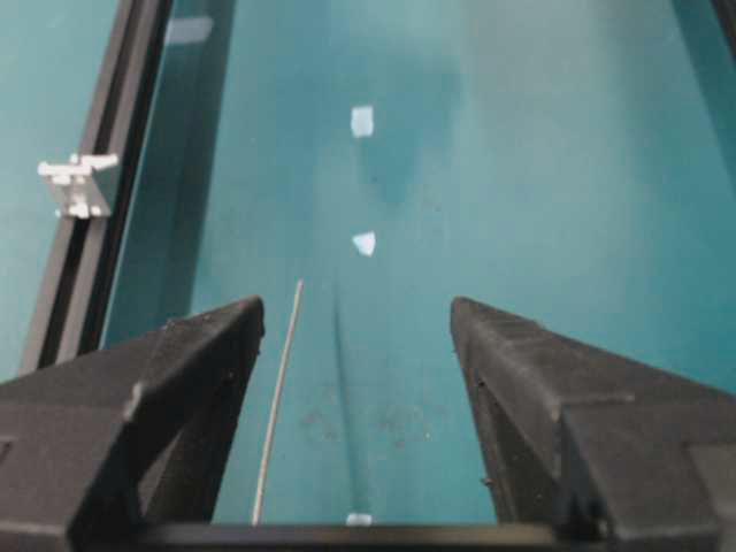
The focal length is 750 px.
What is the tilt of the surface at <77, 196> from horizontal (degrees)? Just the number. 86
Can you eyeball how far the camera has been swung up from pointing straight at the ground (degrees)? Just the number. 31
